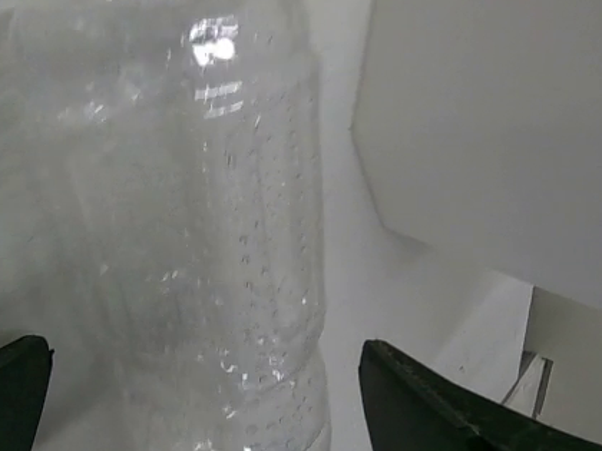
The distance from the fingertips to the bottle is 74 millimeters.
